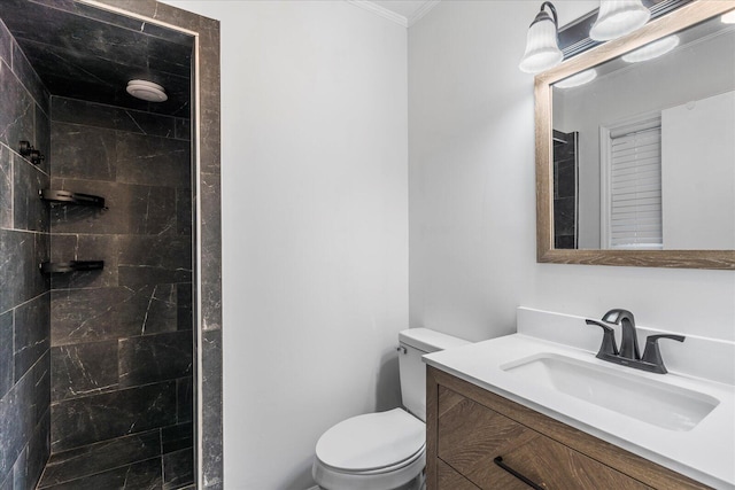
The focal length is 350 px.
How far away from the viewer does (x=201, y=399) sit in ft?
4.45

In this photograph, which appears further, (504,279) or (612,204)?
(504,279)

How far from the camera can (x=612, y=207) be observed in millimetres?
1125

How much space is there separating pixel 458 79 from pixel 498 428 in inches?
57.6

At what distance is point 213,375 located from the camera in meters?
1.37

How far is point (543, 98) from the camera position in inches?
50.6

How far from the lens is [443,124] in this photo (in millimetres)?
1713

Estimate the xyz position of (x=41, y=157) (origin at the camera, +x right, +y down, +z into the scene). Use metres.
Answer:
(-1.55, -0.42, 1.64)

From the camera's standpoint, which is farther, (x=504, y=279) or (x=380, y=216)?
(x=380, y=216)

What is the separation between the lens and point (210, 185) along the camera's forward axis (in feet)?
4.51

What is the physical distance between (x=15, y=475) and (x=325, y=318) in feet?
4.53

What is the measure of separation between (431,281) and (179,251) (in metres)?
1.66

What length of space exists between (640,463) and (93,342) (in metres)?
2.54

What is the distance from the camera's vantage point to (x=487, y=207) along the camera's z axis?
1.50 metres

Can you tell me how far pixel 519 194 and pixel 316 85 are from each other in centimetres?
105

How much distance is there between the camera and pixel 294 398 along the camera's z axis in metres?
1.59

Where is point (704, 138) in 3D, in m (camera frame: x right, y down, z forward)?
(0.91, -0.29, 0.94)

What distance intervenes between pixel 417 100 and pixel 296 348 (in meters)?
1.43

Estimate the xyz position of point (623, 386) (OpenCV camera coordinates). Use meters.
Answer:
(0.72, 0.40, 0.97)

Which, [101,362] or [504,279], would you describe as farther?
[101,362]

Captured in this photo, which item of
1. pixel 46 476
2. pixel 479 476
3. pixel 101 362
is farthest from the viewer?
pixel 101 362

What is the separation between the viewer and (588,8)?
116 centimetres

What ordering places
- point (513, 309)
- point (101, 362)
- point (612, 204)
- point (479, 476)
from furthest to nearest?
point (101, 362) → point (513, 309) → point (612, 204) → point (479, 476)
